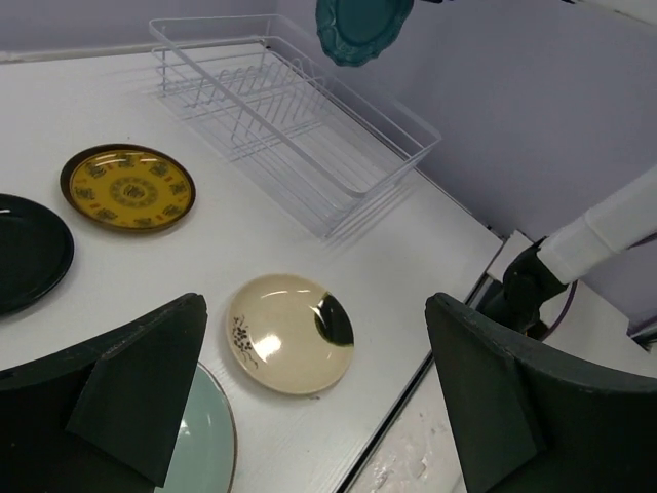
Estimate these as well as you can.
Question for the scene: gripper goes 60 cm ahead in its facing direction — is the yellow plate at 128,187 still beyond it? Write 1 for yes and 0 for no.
0

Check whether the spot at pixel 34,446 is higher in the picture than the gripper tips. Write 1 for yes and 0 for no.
0.

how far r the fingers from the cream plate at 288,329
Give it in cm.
33.0 cm.

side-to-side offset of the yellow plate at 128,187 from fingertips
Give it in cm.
24.8 cm left.

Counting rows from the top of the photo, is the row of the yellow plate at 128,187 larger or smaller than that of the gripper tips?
Smaller.

